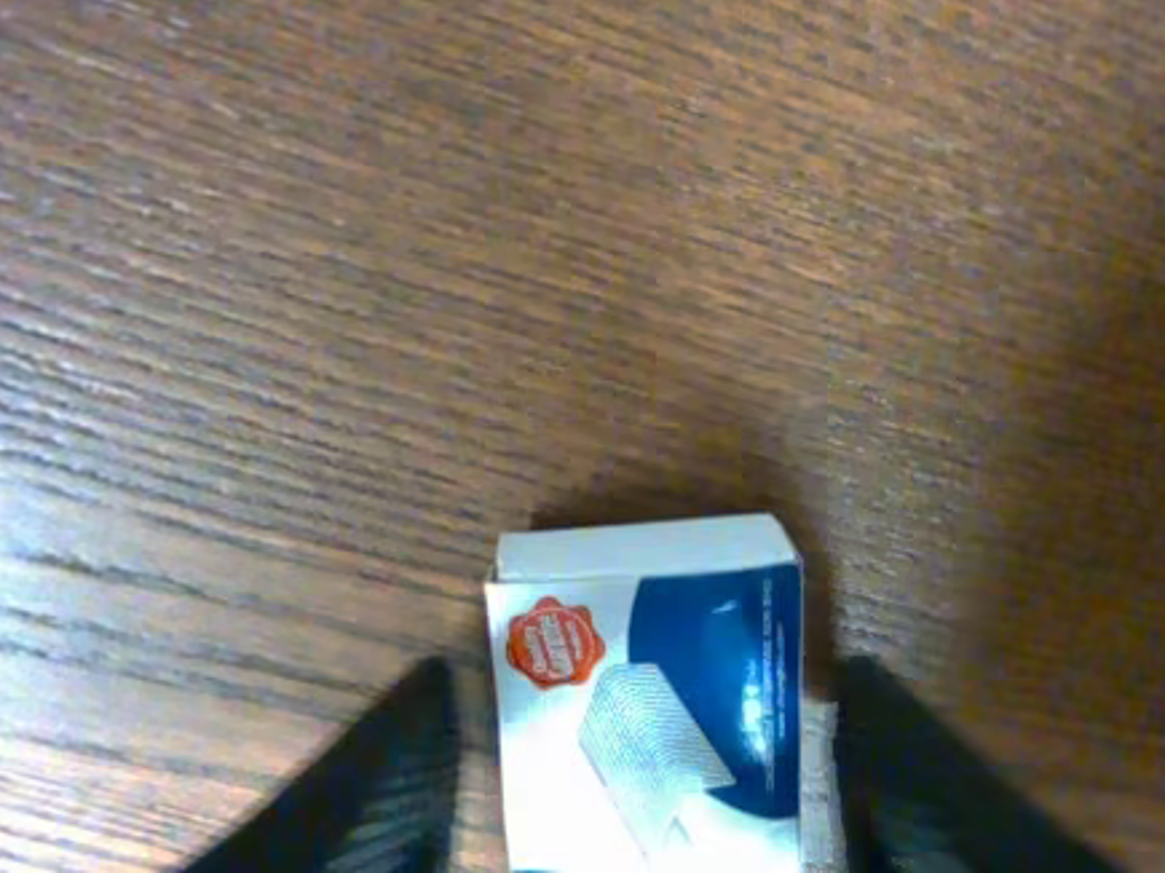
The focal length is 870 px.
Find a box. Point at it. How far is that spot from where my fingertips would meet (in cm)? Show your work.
Where the fingertips would meet: at (648, 701), depth ~ 9.5 cm
Box: at (646, 617), depth ~ 8.4 cm
Forward = object depth - fingertip depth = 8.4 - 9.5 = -1.1 cm
Right of the fingertips ~ 0.0 cm
Down from the fingertips ~ -1.2 cm
Distance = sqrt(forward**2 + right**2 + down**2) = sqrt((-1.1)**2 + 0.0**2 + (-1.2)**2) = 1.6 cm
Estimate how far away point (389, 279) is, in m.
0.093
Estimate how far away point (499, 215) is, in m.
0.093
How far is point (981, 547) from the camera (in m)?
0.103
